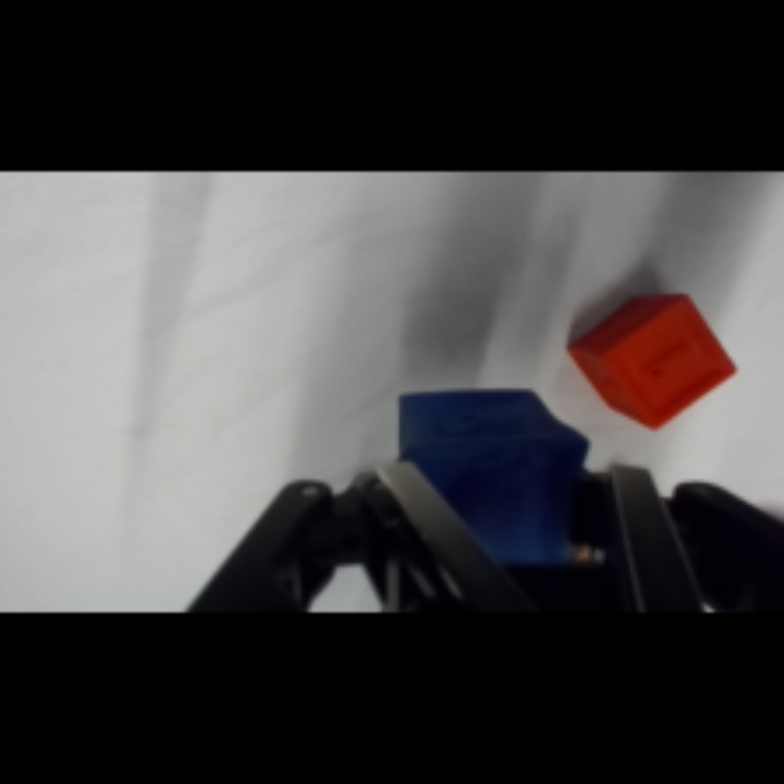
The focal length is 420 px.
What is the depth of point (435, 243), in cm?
27.1
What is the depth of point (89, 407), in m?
0.296
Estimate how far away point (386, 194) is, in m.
0.265
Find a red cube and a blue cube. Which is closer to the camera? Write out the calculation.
Red cube: at (652, 358), depth ≈ 23.5 cm
Blue cube: at (488, 474), depth ≈ 12.7 cm
Depths: 12.7 < 23.5
Answer: blue cube
